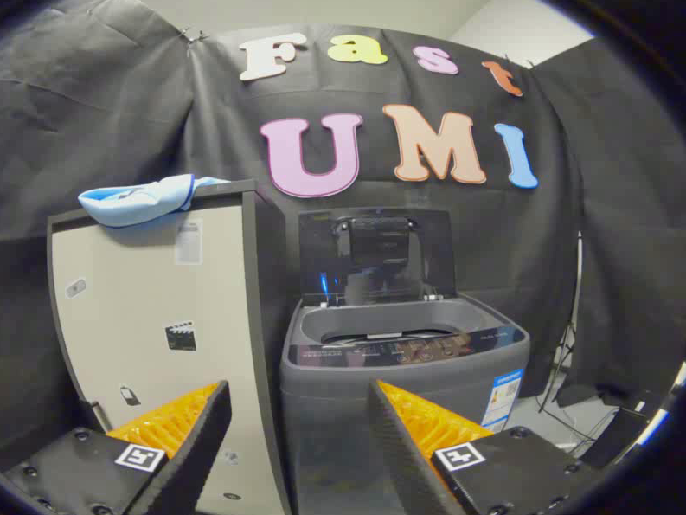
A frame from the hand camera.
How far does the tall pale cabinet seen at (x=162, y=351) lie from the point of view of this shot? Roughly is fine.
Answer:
approximately 11 inches
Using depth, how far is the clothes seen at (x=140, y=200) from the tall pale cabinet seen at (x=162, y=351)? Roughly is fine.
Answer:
approximately 8 inches
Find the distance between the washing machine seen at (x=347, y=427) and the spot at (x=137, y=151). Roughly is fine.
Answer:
approximately 32 inches
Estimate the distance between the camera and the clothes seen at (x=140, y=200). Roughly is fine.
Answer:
approximately 9 inches
